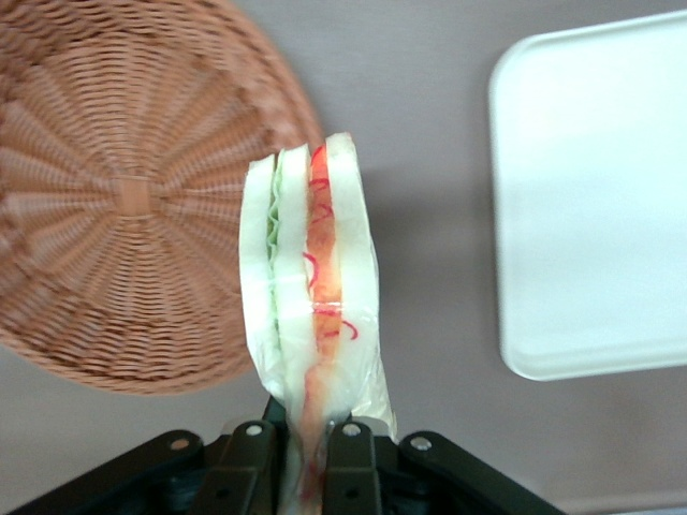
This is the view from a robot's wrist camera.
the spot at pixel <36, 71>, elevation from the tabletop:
0.6 inches
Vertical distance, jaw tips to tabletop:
7.1 inches
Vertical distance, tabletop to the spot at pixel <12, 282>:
1.2 inches
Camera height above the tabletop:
12.6 inches
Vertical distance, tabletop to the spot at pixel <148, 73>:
0.6 inches
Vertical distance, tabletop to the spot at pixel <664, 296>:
0.0 inches
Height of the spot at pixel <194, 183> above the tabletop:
0.6 inches
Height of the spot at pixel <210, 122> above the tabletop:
0.6 inches
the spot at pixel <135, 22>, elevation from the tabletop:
0.9 inches
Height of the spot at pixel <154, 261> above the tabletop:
0.6 inches
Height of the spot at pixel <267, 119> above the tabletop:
0.9 inches
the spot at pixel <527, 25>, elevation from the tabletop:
0.0 inches
